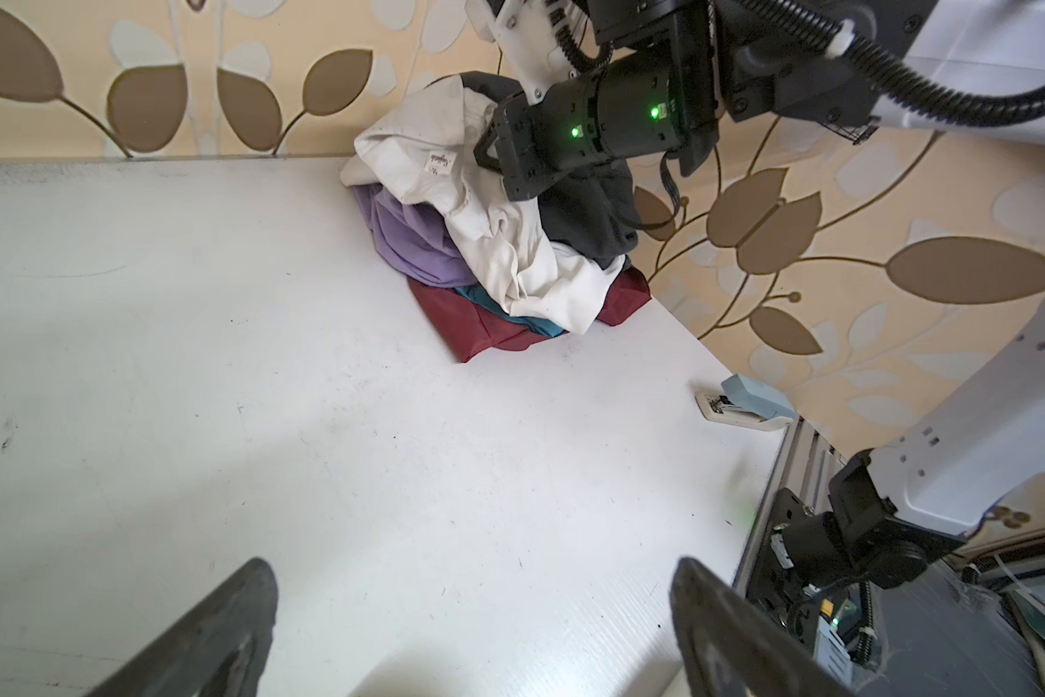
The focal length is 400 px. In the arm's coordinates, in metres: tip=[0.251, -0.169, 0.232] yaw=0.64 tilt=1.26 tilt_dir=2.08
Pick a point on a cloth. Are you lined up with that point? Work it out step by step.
Cloth: at (537, 277)
Spot straight below the gripper: (340, 696)
Error right in the picture ~ 0.120 m
Error up in the picture ~ 0.317 m
Picture right, in the arm's axes = (cos(yaw), sin(yaw)) = (cos(0.64), sin(0.64)) = (0.802, 0.597)
Picture up, in the arm's axes = (-sin(yaw), cos(yaw)) = (-0.597, 0.802)
Move = error right * picture right + error up * picture up = 0.120 * (0.802, 0.597) + 0.317 * (-0.597, 0.802) = (-0.093, 0.326) m
Goal = tip + move = (0.251, -0.169) + (-0.093, 0.326) = (0.158, 0.157) m
Distance to move = sqrt((-0.093)**2 + 0.326**2) = 0.339 m
Lined up (within 0.02 m)? 0.339 >= 0.02, so no
